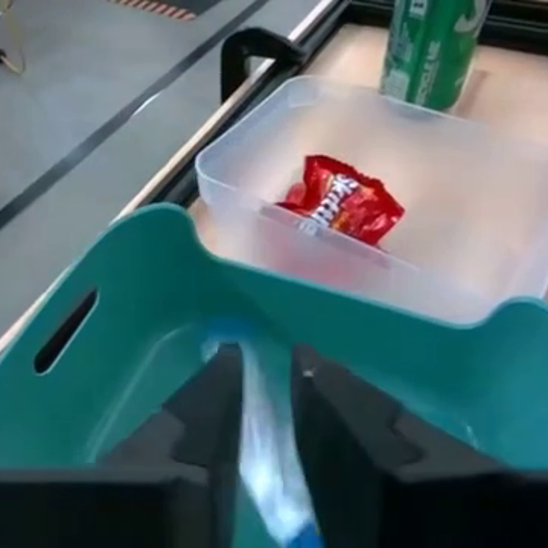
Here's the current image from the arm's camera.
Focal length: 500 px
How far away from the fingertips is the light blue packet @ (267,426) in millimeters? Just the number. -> 140
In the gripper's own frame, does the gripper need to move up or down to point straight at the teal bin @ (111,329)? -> down
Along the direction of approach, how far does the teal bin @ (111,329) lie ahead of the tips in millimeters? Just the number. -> 120
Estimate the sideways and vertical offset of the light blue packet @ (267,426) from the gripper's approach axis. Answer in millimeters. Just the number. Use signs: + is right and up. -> [11, -93]
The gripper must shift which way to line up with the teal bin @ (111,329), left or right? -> left
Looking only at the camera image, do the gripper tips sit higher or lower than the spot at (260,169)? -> lower
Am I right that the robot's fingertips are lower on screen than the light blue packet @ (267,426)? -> no
